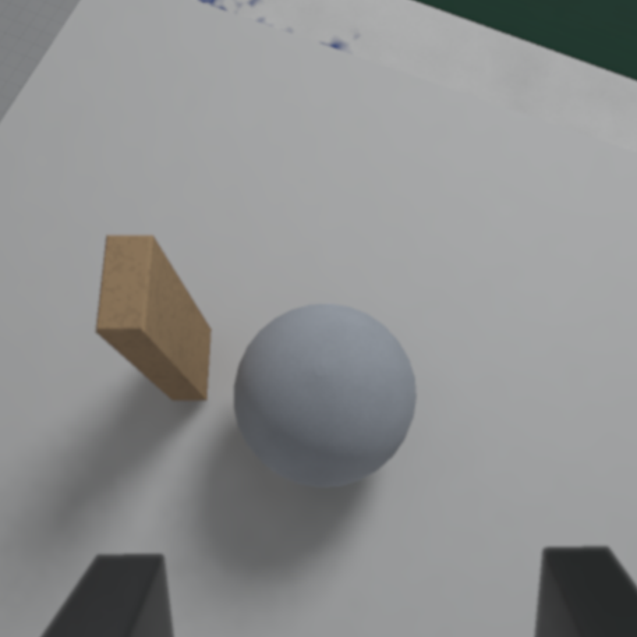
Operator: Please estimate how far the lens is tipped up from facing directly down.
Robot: approx. 20 degrees
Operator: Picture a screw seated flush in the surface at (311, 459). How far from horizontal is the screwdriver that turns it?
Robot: approx. 36 degrees
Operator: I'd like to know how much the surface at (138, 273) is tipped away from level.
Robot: approx. 2 degrees
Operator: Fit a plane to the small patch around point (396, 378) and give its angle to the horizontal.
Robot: approx. 50 degrees
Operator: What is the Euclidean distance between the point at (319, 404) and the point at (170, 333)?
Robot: approx. 48 millimeters
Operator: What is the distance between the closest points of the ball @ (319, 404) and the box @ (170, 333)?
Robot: approx. 15 millimeters
